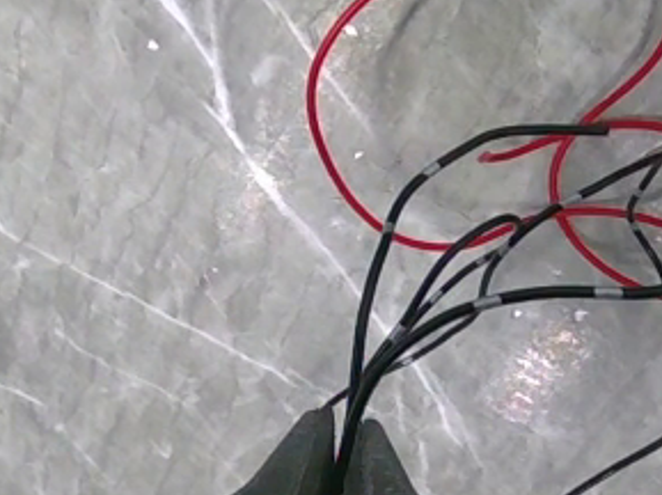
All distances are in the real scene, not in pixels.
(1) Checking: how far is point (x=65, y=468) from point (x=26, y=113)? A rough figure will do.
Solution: 107mm
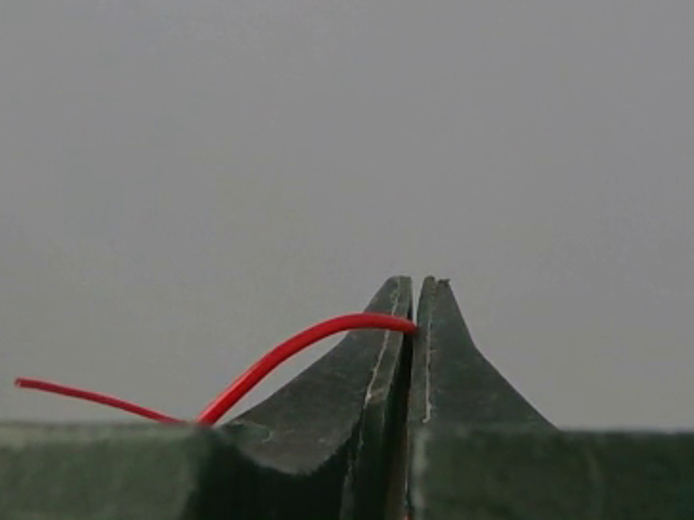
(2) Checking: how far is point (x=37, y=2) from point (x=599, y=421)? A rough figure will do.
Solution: 583mm
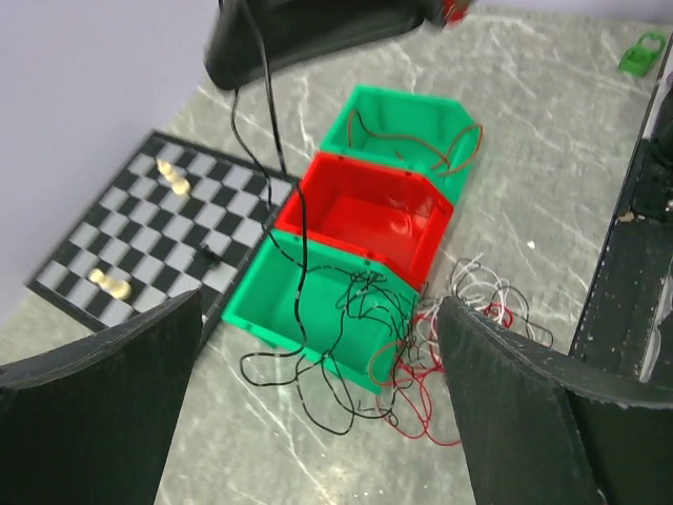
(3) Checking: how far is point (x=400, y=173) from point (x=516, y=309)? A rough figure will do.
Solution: 204mm
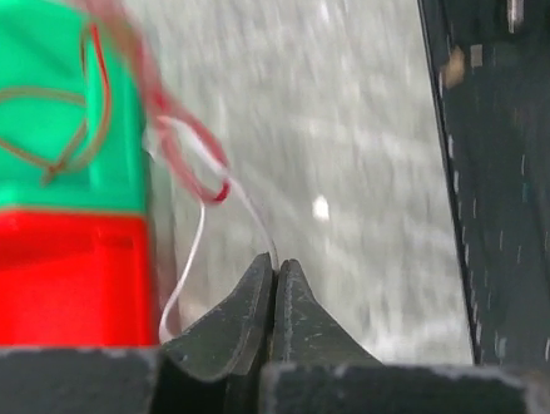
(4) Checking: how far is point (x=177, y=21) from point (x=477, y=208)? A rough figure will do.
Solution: 228mm
